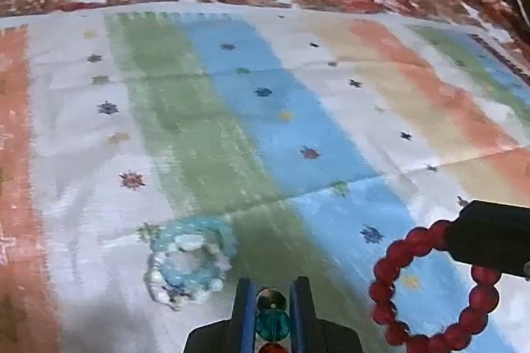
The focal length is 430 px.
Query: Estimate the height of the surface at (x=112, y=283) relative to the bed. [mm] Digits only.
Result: 0
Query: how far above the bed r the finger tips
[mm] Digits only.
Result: 165
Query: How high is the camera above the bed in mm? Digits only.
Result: 279
